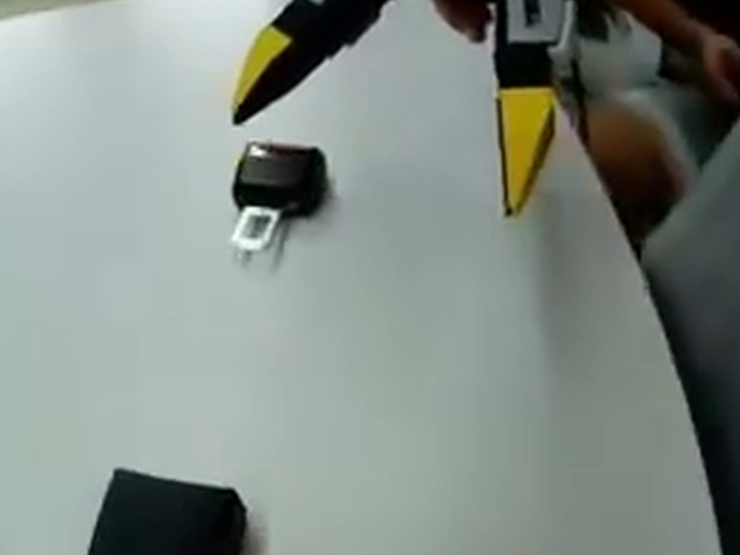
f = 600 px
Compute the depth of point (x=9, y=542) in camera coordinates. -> 7.8 in
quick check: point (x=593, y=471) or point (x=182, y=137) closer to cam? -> point (x=593, y=471)
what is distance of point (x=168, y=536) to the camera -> 7.1 in
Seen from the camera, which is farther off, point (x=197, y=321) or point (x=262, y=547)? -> point (x=197, y=321)
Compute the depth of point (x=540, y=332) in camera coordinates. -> 11.4 in
